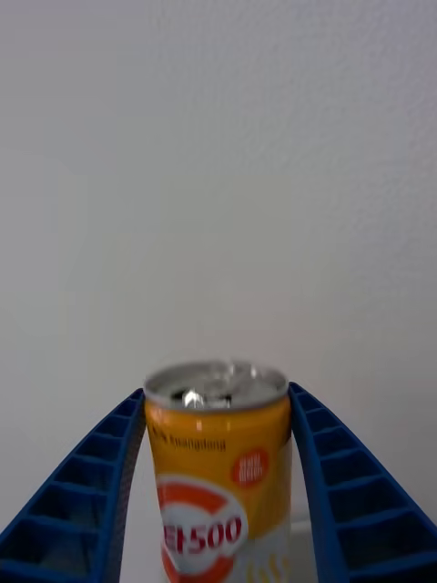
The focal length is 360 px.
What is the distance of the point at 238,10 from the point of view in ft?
0.627
